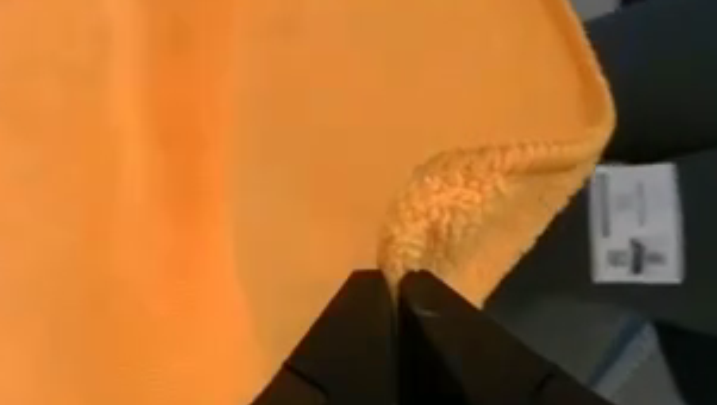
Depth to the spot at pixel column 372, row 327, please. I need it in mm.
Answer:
86 mm.
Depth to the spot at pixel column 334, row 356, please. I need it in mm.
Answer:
78 mm.
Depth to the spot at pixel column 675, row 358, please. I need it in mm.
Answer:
651 mm.
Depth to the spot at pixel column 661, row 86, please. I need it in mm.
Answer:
664 mm.
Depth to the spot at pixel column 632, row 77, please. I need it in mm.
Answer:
672 mm.
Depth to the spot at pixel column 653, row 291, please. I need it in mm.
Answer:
614 mm.
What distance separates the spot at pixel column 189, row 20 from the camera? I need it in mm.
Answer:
305 mm.
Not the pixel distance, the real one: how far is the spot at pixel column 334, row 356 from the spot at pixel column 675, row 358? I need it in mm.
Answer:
639 mm.
